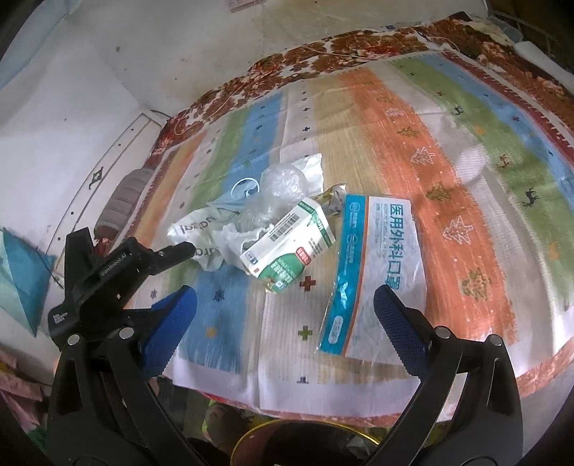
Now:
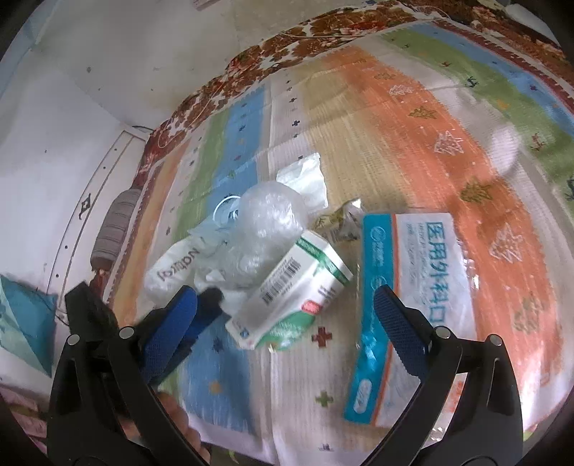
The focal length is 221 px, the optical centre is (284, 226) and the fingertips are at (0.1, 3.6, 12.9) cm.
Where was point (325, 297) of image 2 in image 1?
[313, 250]
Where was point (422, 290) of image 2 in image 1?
[383, 248]
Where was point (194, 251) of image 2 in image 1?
[211, 218]
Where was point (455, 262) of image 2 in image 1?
[410, 232]
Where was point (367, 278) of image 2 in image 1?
[344, 235]
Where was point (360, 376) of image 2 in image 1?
[335, 312]
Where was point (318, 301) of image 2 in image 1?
[308, 251]
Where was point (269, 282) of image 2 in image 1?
[276, 228]
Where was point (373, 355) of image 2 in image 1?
[345, 295]
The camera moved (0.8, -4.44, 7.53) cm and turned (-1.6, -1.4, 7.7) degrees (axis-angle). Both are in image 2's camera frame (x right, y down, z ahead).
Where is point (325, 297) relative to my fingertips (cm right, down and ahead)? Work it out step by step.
Match in image 1: (313, 250)
Lens distortion: small
With the camera's turn undone = (313, 250) rotated by (1.6, 1.4, -7.7) degrees = (321, 239)
Shift in y = 239 - 297 = -58 px
Pixels from centre = 239 - 226 = 13 px
Depth = (focal length * move down - pixels from centre * move ahead) / shift = (221 * (-4.44) - 13 * 7.53) / (-58) = (-981.24 - 97.89) / (-58) = -1079.13 / (-58) = 18.6 cm
Right of the camera ≈ 3.6 cm
Down from the camera ≈ 6.3 cm
Offset = (right, down, depth) - fingertips = (3.6, 6.3, 18.6) - (0.1, 3.6, 12.9) = (3.5, 2.7, 5.7) cm
Between the fingers? no
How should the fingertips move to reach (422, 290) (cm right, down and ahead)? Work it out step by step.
Match in image 1: (383, 248)
Lens distortion: too large to triangulate
Depth ≈ 13.3 cm
Right of the camera ≈ 10.0 cm
Down from the camera ≈ 4.7 cm
Offset = (right, down, depth) - fingertips = (10.0, 4.7, 13.3) - (0.1, 3.6, 12.9) = (9.9, 1.1, 0.4) cm
Between the fingers? no
